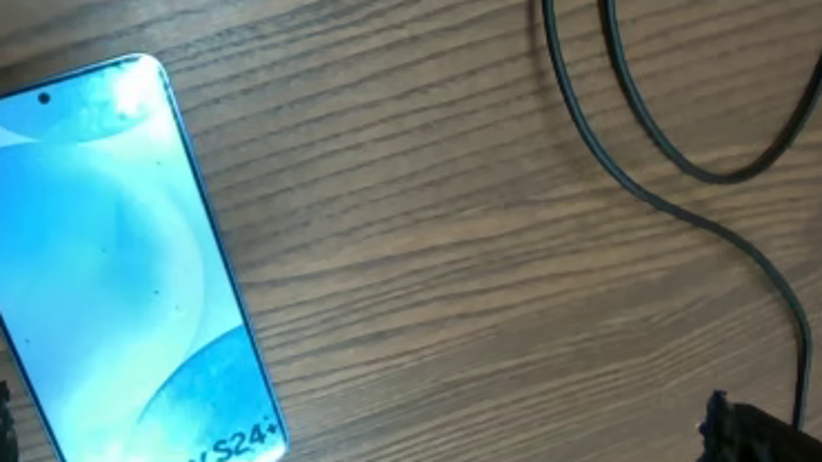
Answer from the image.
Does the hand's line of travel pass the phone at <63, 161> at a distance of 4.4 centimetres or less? no
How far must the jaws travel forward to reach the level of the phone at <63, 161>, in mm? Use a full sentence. The gripper's remaining advance to be level with the phone at <63, 161> is 135 millimetres.
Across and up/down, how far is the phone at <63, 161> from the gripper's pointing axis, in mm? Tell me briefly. It's 94 millimetres left and 23 millimetres down.
